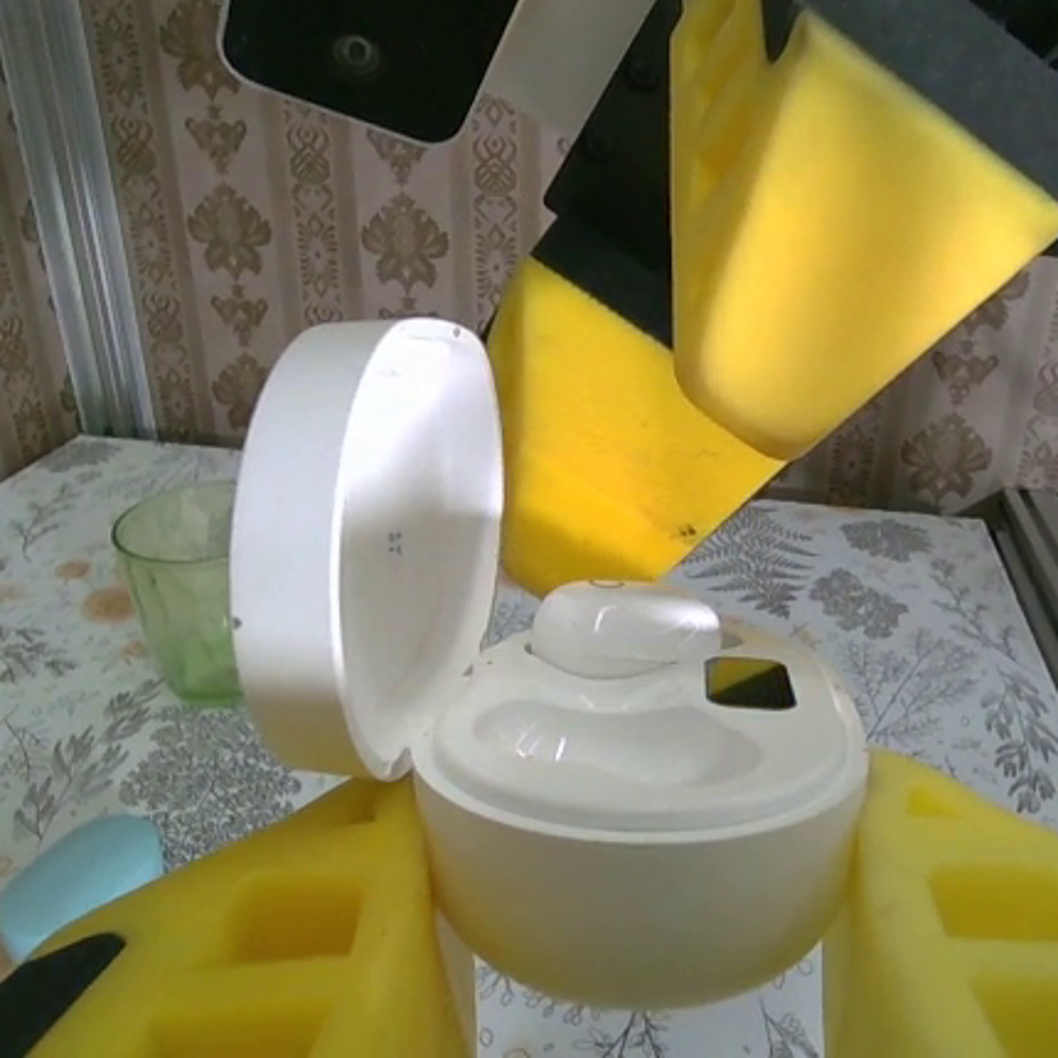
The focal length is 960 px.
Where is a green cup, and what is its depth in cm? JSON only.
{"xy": [171, 540], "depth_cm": 48.0}
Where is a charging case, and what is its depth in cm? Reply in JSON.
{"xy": [636, 825], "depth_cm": 7.0}
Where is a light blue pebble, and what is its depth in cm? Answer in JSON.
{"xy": [107, 859], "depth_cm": 35.8}
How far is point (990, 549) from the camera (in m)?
0.652
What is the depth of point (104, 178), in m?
0.727
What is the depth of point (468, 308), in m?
0.738
